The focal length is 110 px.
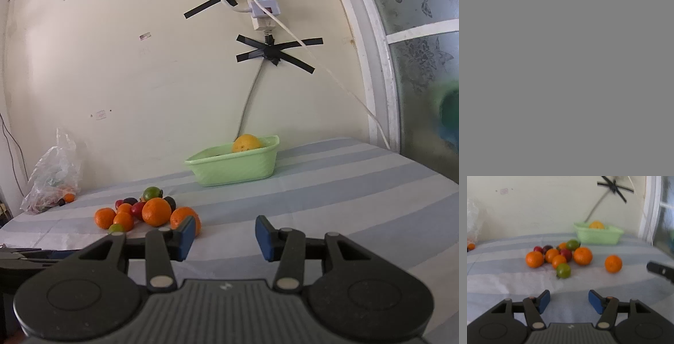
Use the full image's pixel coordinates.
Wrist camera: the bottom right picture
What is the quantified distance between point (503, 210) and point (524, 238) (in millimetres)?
173

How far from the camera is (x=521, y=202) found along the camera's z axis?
1.289 feet

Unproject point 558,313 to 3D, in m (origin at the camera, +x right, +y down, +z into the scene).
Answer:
(-0.016, 0.073, 0.137)

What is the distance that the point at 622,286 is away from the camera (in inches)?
7.36

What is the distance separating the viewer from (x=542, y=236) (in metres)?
0.43

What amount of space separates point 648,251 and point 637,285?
9.40 inches

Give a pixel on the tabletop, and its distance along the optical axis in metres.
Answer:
(493,280), 0.179 metres

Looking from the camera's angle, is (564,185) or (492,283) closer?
(492,283)

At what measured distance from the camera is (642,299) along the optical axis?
0.16 m

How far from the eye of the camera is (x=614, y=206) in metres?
0.49

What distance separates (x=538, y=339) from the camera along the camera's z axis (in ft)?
0.14

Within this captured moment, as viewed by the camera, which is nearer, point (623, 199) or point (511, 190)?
point (511, 190)

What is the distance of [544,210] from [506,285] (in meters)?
0.37

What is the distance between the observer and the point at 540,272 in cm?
21.1

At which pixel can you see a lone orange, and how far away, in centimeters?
[613, 264], 20.6 centimeters

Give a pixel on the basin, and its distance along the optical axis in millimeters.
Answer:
[597, 236], 341 millimeters

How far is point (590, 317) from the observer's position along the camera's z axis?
13.4 cm

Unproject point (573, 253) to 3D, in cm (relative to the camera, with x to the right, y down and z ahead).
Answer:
(0.7, -1.6, 26.0)

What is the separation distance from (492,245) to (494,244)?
15 mm
